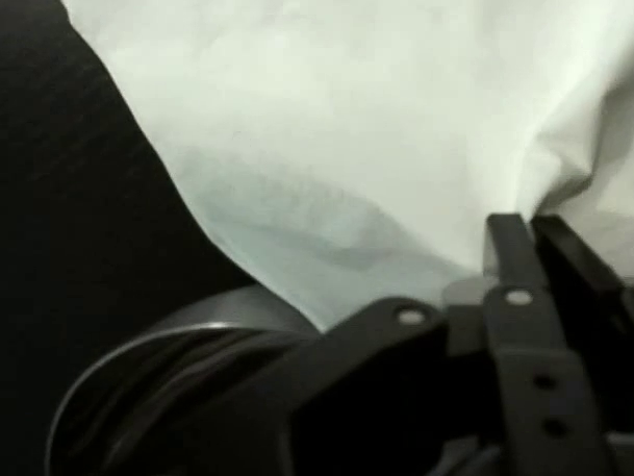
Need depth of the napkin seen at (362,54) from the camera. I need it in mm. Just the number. 183
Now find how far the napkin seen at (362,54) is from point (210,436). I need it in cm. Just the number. 11.3
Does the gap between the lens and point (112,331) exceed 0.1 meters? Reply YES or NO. YES.
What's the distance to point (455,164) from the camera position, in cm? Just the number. 18.1
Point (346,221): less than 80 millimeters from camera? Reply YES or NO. NO.
